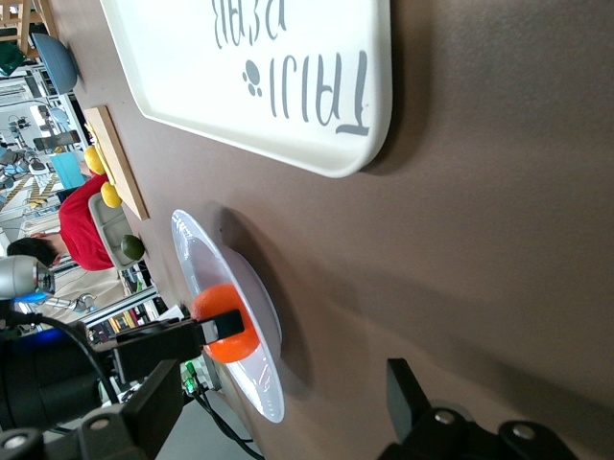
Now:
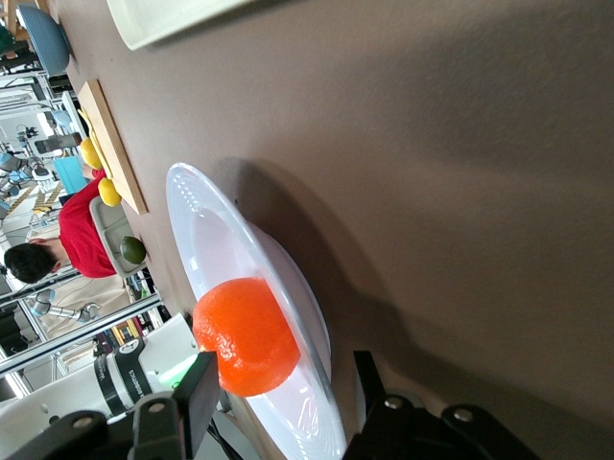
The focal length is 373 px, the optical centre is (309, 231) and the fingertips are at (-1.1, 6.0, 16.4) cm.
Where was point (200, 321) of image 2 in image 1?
[195, 313]
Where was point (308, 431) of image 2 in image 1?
[265, 387]
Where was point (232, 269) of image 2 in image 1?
[218, 276]
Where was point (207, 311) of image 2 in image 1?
[200, 306]
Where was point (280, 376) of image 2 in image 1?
[247, 347]
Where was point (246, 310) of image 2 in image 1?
[227, 306]
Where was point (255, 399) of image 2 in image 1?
[232, 364]
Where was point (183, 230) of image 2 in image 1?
[182, 251]
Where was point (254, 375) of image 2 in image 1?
[231, 348]
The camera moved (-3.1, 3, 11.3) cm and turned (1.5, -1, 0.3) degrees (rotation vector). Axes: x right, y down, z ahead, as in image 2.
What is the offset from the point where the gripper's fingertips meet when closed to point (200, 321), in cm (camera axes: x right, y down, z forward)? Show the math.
Same point in image 1: (195, 313)
Lens distortion: small
Corrected for the turn = (195, 313) rotated by (-1.5, 1, -0.3) degrees = (202, 323)
Shift in x = 202 - 200 = 2 px, too small to triangulate
Estimated depth ≈ 20.7 cm
Right of the camera = (x - centre x) * depth / focal length = (200 - 309) * 20.7 / 373 = -6.0 cm
Down from the camera = (y - centre y) * depth / focal length = (321 - 231) * 20.7 / 373 = 5.0 cm
Offset = (right, down, depth) - fingertips = (-6.0, 5.0, 20.7) - (-1.1, 6.0, 16.4) = (-4.9, -1.0, 4.3) cm
Between the fingers? no
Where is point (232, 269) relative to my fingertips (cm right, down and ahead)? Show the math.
Same point in image 1: (218, 276)
Lens distortion: small
Corrected for the turn = (218, 276) rotated by (-1.5, 1, -0.3) degrees = (225, 286)
Shift in y = 286 - 269 = 17 px
Pixels from centre = 286 - 231 = 55 px
Depth = (focal length * move down - pixels from centre * move ahead) / shift = (373 * 3 - 55 * 11.3) / 17 = (1119 - 621.5) / 17 = 497.5 / 17 = 29.3 cm
Right of the camera = (x - centre x) * depth / focal length = (232 - 309) * 29.3 / 373 = -6.0 cm
Down from the camera = (y - centre y) * depth / focal length = (269 - 231) * 29.3 / 373 = 3.0 cm
Offset = (right, down, depth) - fingertips = (-6.0, 3.0, 29.3) - (-1.1, 6.0, 16.4) = (-4.9, -3.0, 12.9) cm
Between the fingers? no
